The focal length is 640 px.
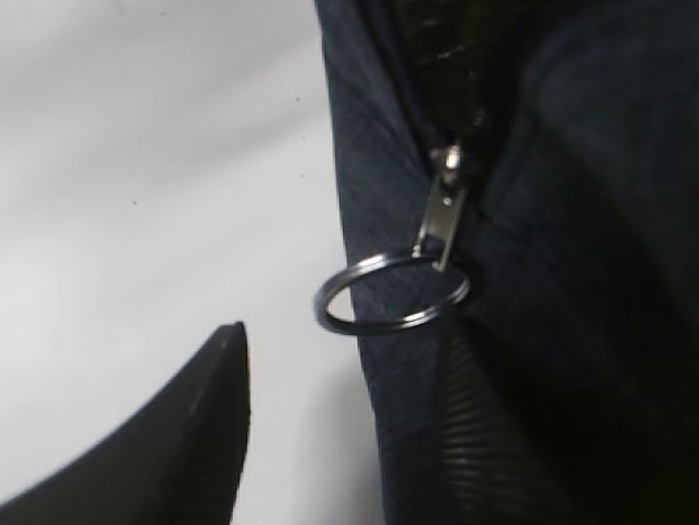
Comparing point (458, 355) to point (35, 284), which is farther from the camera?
point (35, 284)

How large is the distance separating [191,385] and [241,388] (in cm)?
1.8

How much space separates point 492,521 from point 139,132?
19.8 cm

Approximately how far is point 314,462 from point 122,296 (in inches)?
3.24

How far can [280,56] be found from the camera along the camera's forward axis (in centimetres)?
25.0

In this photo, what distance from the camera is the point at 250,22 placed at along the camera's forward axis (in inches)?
10.29

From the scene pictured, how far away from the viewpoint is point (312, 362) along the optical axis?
0.189 m

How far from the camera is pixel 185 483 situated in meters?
0.078

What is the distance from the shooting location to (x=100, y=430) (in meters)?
0.186

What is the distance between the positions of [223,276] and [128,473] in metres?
0.135

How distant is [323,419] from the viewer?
180 mm

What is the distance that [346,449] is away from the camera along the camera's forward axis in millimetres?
176

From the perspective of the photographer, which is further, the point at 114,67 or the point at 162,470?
the point at 114,67

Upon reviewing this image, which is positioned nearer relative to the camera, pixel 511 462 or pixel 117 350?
pixel 511 462

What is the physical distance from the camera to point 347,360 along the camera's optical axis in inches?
7.41

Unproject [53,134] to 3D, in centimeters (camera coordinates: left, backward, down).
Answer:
(11.3, -24.4, -4.9)

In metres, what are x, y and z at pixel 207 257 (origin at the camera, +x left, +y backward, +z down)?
(0.046, -0.210, -0.002)

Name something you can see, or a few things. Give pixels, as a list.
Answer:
- bag (635, 200)
